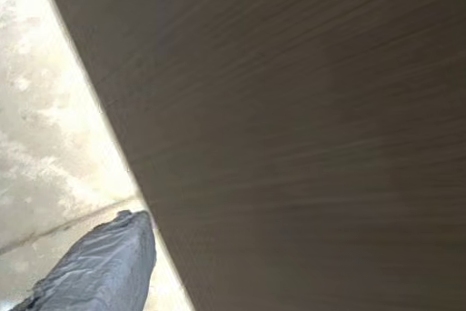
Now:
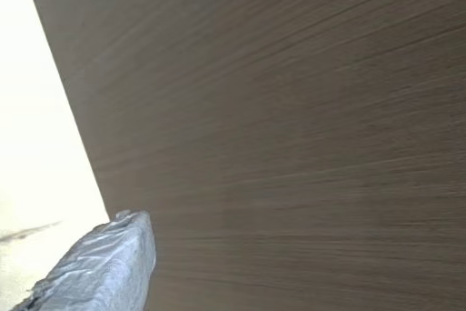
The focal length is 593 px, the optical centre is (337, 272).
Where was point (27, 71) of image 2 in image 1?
[55, 76]
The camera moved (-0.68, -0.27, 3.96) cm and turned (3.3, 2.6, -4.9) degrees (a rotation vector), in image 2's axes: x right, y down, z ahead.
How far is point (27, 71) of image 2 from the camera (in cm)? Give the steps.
In image 1: (55, 76)
Lens distortion: small
Without the rotation = (55, 76) rotated by (-3.3, -2.6, 4.9) degrees = (43, 85)
Disparity in x = 43 − 27 = 16 px
Pixels from centre = 43 − 337 = -294 px
Depth = (focal length × move right − pixels from centre × move ahead) / disparity = (593 × (-0.68) − (-294) × 3.96) / 16 = (-403.24 − (-1164.24)) / 16 = 761 / 16 = 47.6 cm
